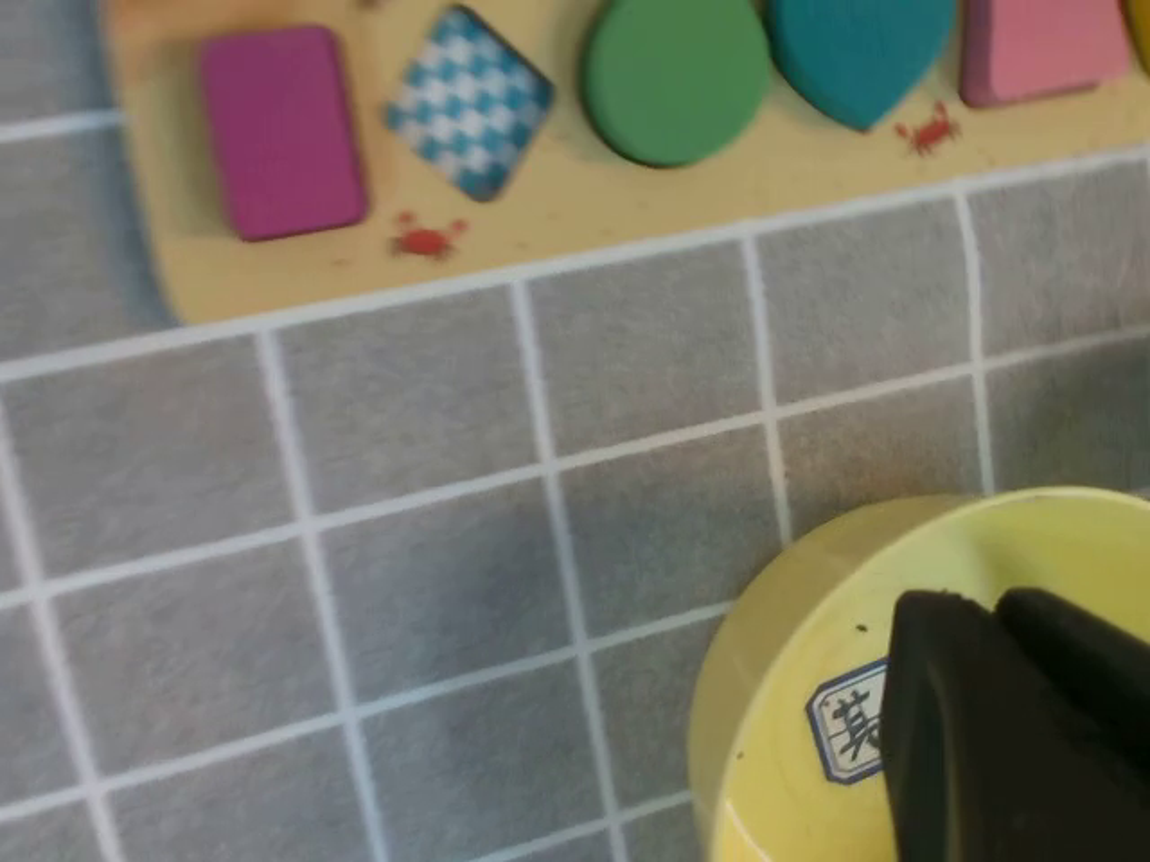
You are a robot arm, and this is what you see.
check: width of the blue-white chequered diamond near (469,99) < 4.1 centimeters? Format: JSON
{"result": true}
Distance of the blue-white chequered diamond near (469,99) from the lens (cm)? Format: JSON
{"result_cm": 19.6}
